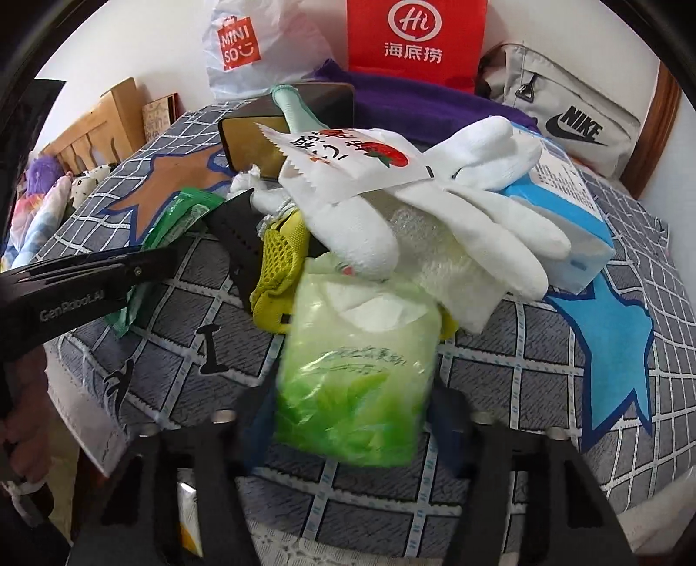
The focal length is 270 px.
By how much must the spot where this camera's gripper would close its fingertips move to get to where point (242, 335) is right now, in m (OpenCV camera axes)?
(-0.059, -0.016, 0.001)

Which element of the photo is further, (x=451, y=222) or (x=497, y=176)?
(x=497, y=176)

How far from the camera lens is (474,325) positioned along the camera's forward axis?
3.63 inches

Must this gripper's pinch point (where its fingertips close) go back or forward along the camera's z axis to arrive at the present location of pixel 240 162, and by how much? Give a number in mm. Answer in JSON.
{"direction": "forward", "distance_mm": 72}

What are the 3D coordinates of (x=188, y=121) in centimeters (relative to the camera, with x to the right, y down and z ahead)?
(-27.8, -29.3, 31.5)

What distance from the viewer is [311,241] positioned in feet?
0.390

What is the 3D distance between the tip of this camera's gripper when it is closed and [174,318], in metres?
0.109

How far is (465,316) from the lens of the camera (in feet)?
0.302

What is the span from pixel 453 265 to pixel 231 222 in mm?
138

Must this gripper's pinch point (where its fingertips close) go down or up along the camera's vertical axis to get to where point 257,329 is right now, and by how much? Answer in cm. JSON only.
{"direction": "up", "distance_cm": 1.9}

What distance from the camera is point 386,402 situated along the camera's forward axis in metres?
0.088

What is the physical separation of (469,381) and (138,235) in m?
0.264

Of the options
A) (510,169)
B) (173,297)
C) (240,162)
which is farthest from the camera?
(240,162)

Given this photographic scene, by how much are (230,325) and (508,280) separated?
0.437 feet

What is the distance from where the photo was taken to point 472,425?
72 mm

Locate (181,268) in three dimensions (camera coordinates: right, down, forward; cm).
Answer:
(-11.4, -1.9, 15.2)

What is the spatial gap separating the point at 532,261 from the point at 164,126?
3.051 feet

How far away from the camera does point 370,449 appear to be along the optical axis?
8.7cm

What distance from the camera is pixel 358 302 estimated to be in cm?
9.7

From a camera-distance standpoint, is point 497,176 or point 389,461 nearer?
point 389,461

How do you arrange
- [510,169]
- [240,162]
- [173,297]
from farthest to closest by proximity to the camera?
1. [240,162]
2. [173,297]
3. [510,169]

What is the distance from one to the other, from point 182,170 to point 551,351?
36.0 cm

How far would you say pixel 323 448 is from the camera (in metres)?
0.090

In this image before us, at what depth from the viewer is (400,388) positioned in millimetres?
89

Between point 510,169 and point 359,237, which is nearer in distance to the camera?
point 359,237

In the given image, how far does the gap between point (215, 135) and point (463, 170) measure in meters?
0.319

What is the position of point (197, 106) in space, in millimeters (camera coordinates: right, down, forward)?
(-453, -552, 534)
